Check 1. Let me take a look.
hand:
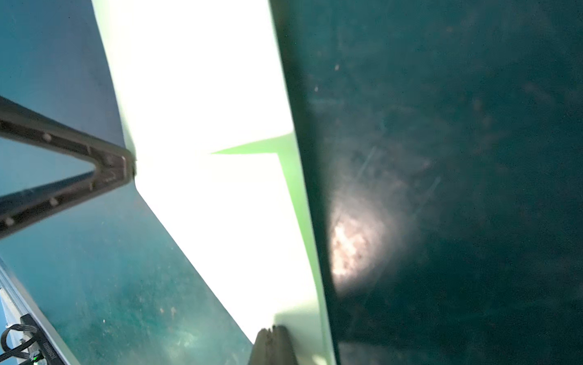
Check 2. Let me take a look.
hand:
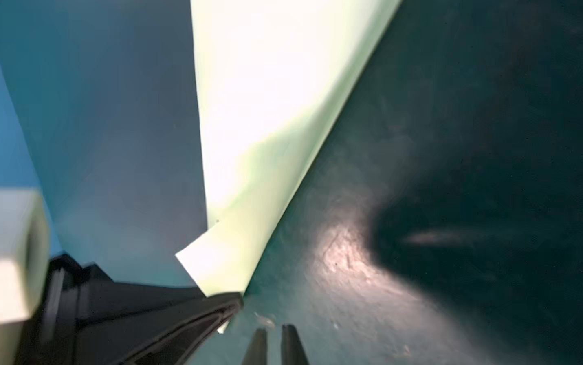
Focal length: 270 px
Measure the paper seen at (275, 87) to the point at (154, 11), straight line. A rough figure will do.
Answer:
~10 cm
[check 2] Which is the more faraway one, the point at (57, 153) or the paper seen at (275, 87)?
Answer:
the point at (57, 153)
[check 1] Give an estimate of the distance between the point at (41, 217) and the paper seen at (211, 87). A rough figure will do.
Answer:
~9 cm
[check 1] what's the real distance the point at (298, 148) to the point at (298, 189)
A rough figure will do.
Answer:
~1 cm
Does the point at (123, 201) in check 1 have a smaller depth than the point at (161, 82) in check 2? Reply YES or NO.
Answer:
YES
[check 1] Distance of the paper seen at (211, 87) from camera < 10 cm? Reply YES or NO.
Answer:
YES
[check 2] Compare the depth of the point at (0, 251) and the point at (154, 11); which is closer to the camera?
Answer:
the point at (0, 251)
